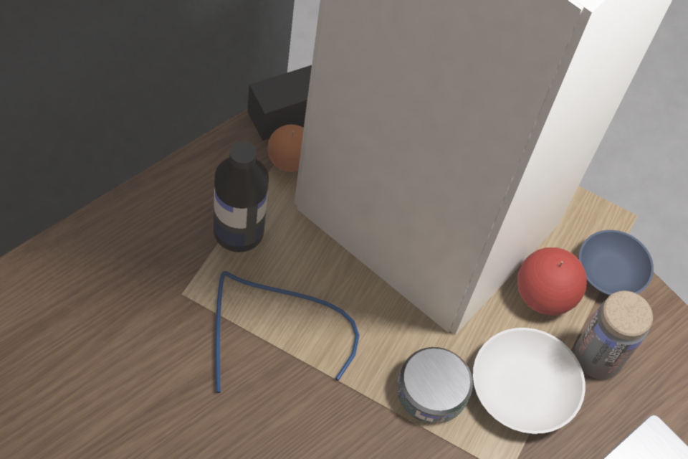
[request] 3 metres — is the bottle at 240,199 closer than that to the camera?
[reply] Yes.
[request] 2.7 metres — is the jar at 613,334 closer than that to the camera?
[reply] Yes.
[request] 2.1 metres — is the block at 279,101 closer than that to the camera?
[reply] Yes.
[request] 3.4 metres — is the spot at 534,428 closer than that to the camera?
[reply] Yes.
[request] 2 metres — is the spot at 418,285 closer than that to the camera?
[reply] Yes.
